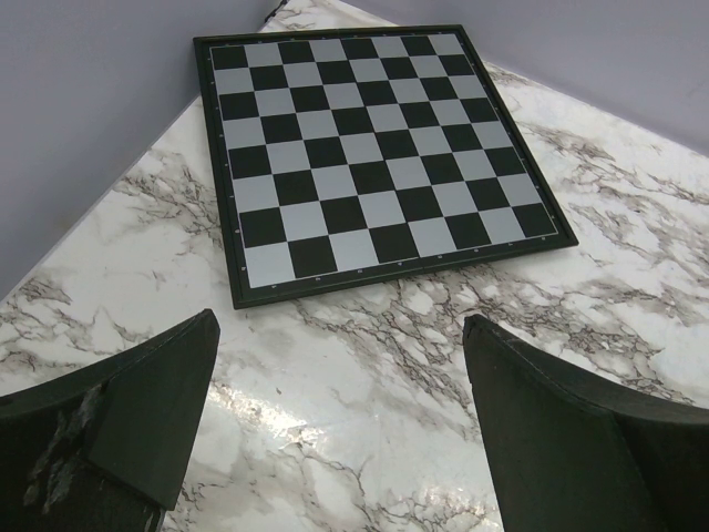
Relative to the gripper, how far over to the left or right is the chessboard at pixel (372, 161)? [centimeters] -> Just about 2.1 cm to the right.
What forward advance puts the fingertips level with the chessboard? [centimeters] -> 26.5 cm forward.
